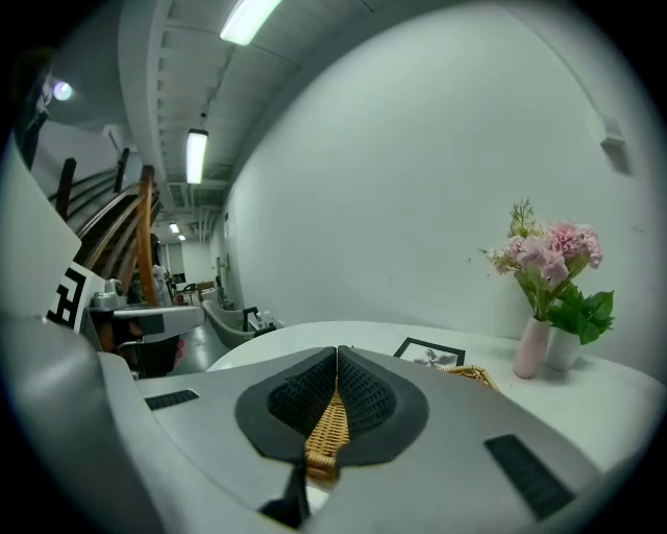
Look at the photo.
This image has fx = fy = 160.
The point at <232, 326> vs the point at <467, 326>: is the first one nearer the camera? -> no
How far does the camera sit from the point at <222, 166>? -> 2244 mm
The point at <424, 144> or the point at <214, 295>: which one is farther away from the camera? -> the point at <214, 295>
The point at <206, 248> or the point at <363, 265>, farther from camera? -> the point at <206, 248>
